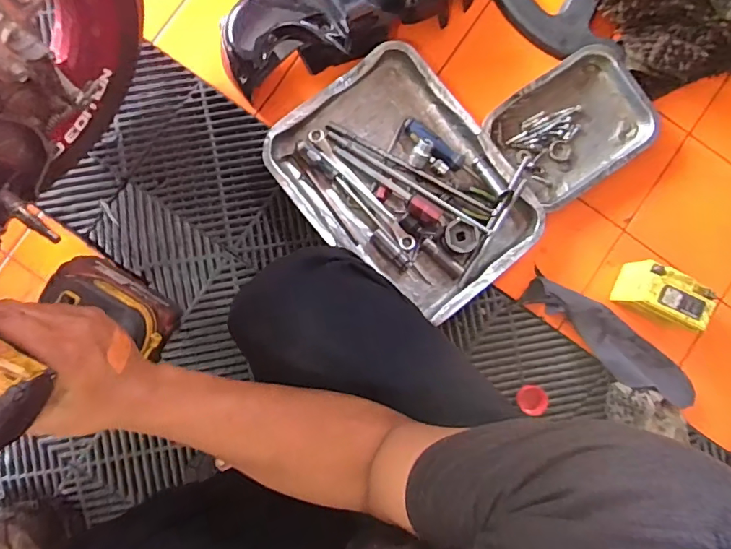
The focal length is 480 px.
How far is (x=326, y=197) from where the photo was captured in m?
0.769

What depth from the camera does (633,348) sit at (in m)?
0.790

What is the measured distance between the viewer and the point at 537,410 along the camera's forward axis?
0.773 meters

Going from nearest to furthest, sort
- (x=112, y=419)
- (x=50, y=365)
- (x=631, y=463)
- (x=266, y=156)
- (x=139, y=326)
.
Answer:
(x=631, y=463) → (x=50, y=365) → (x=112, y=419) → (x=139, y=326) → (x=266, y=156)

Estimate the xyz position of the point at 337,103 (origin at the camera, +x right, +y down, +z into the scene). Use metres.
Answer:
(-0.045, -0.276, 0.781)

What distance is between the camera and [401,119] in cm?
79.1

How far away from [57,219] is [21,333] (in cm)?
54.1

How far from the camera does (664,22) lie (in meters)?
0.742

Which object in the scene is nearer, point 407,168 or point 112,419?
point 112,419

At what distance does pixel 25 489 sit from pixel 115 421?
22.57 inches

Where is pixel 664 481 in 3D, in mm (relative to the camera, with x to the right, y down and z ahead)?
(132, 91, 214)

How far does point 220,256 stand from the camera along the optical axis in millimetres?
765

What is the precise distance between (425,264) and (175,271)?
1.310ft

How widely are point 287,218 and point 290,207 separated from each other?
0.060ft

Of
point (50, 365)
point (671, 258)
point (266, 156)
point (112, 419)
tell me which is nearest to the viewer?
point (50, 365)

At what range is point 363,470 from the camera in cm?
37.8

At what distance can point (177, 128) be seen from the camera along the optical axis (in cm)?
77.9

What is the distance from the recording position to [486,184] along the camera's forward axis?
76.9cm

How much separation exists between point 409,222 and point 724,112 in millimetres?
698

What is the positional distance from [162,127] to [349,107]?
30.3 cm

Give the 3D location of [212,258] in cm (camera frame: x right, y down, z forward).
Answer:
(-24.1, -2.6, 76.5)

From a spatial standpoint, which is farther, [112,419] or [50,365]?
[112,419]

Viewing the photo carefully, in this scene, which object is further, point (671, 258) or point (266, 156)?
point (671, 258)
